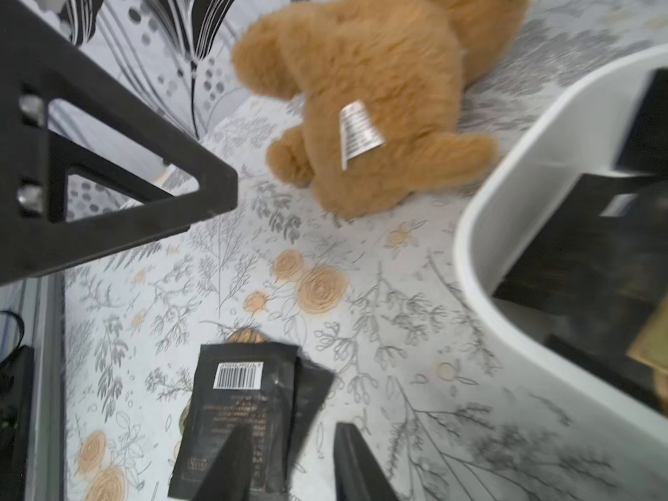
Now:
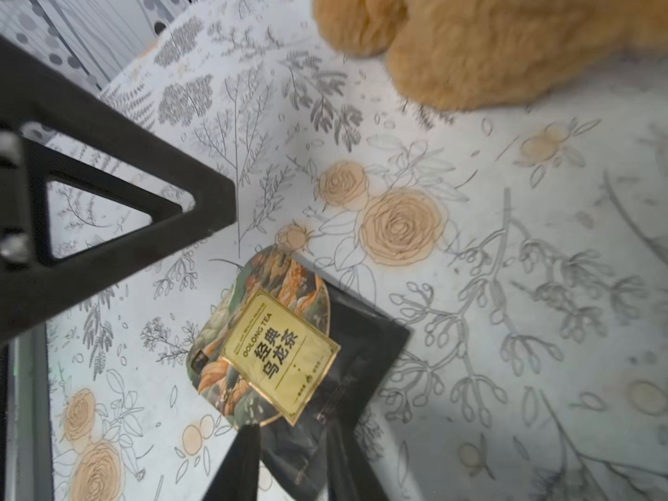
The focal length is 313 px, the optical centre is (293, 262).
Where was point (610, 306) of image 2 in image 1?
[430, 323]
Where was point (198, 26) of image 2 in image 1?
hidden
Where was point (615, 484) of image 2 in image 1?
[431, 423]
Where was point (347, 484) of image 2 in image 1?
on the gripper
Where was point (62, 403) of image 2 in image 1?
[77, 445]
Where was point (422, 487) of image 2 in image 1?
[330, 449]
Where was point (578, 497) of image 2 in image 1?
[413, 435]
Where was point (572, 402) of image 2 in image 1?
[411, 381]
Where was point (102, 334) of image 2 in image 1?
[113, 386]
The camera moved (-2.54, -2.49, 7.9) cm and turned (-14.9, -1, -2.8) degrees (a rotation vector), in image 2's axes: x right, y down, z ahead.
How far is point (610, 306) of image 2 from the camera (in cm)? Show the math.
Match in image 1: (430, 323)
Lens distortion: small
Without the rotation = (430, 323) rotated by (14.9, 1, 2.8) degrees = (433, 248)
Shift in x = 433 - 610 = -177 px
Pixels from centre = 433 - 293 = 140 px
Depth = (focal length · move right - pixels from centre · move ahead) / shift = (313 · (-2.54) - 140 · 7.9) / (-177) = (-795.02 - 1106) / (-177) = -1901.02 / (-177) = 10.7 cm
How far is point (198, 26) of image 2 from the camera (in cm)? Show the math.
Match in image 1: hidden, so can't triangulate
Estimated depth ≈ 31.2 cm
